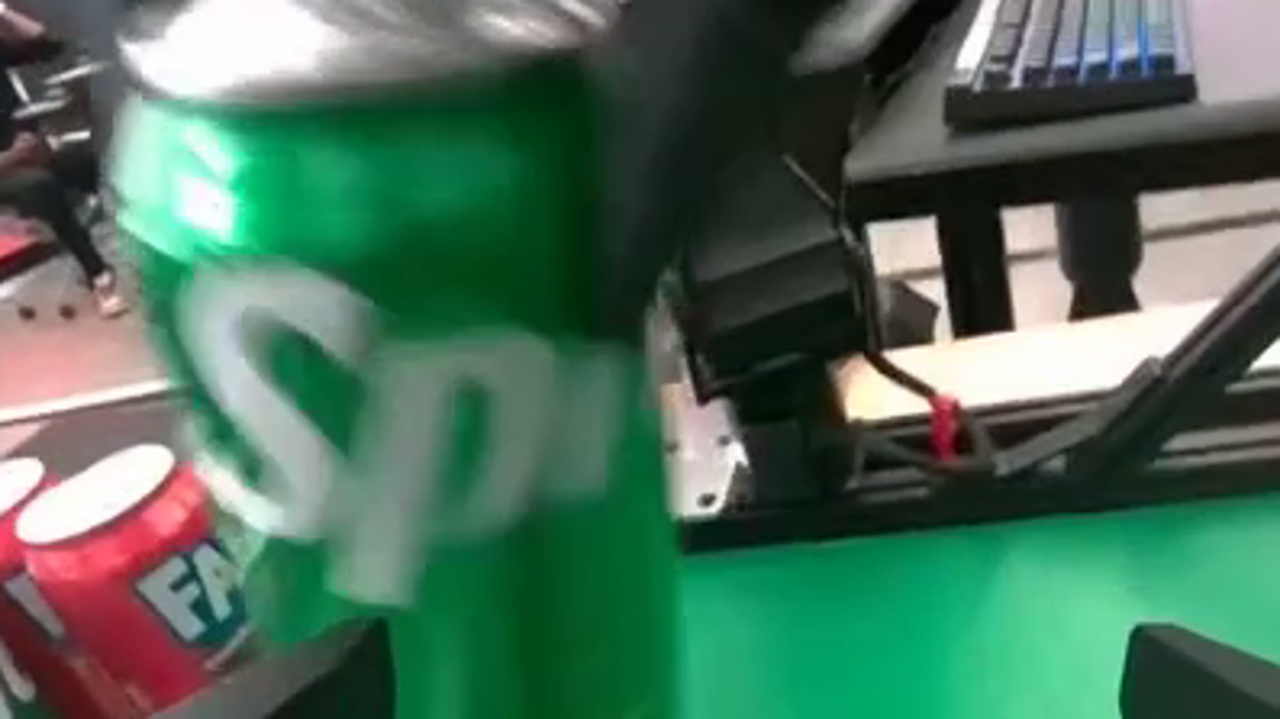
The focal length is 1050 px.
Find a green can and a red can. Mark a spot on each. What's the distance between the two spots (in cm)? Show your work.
Green can: pixel (359, 120), depth ≈ 9.7 cm
Red can: pixel (130, 565), depth ≈ 33.7 cm
Difference in the image plane ≈ 15.8 cm
Depth difference = 33.7 - 9.7 = 24.0 cm
Total distance = √(difference in the image plane² + depth difference²) = √(15.8² + 24.0²) = 28.7 cm
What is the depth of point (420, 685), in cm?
12.5
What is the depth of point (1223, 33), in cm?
73.2
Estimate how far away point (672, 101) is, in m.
0.10
